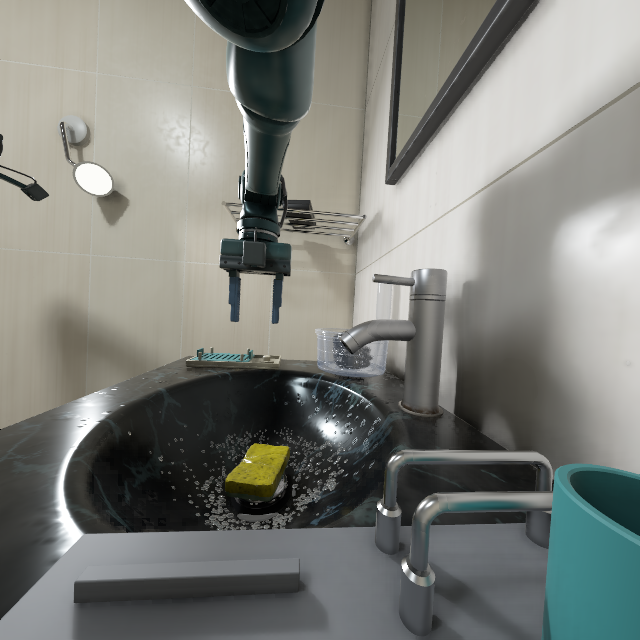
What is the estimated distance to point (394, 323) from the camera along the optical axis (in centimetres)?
29.9

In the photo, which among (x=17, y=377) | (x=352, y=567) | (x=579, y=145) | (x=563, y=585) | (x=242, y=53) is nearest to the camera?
(x=563, y=585)

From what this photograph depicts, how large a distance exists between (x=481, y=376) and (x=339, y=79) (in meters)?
1.135

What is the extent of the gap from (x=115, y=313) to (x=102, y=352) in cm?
14.3

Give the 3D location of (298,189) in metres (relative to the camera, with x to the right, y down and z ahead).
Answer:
(-0.079, -0.477, 0.888)

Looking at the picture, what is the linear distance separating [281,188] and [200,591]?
44.3cm

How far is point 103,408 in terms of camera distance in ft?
0.865

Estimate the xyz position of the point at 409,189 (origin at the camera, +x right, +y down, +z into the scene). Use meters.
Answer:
(0.179, -0.261, 0.485)

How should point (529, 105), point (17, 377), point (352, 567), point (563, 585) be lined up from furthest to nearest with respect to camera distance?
point (17, 377) > point (529, 105) > point (352, 567) > point (563, 585)

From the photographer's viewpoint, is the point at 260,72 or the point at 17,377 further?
the point at 17,377

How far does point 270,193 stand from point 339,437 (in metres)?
0.370

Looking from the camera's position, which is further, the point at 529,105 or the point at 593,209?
the point at 529,105

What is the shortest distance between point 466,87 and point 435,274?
255 mm

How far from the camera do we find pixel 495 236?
0.263m

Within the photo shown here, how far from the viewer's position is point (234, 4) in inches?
4.90

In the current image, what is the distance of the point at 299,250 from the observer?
89.5cm

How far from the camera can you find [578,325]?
181mm

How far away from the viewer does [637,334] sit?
0.149 metres

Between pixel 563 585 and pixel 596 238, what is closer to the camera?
pixel 563 585

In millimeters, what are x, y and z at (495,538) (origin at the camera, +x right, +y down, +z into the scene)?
(88, 110, 122)

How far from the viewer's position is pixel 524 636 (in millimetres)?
84

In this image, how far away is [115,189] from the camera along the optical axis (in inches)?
32.80

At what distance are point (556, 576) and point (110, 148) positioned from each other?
127.0cm
